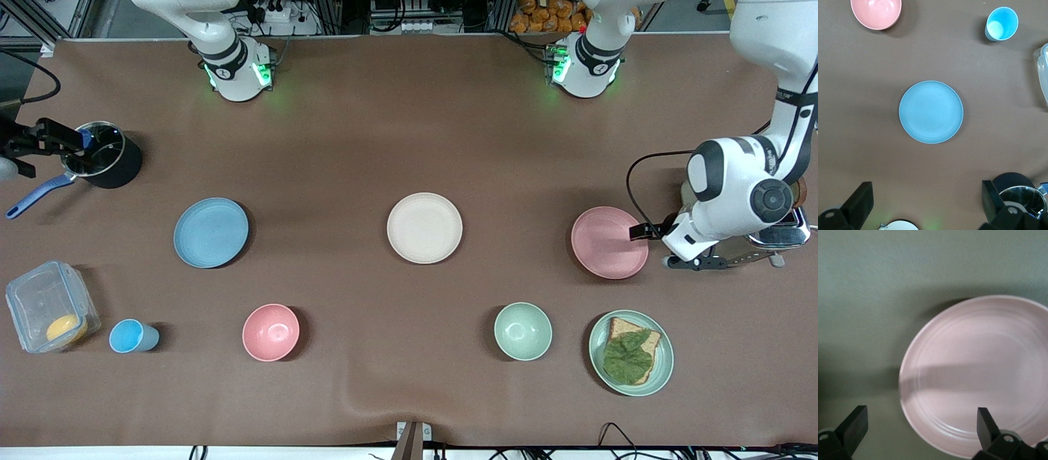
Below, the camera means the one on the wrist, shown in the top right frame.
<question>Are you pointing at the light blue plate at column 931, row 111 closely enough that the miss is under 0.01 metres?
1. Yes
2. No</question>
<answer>2</answer>
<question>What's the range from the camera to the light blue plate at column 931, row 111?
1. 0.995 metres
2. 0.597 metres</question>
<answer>2</answer>
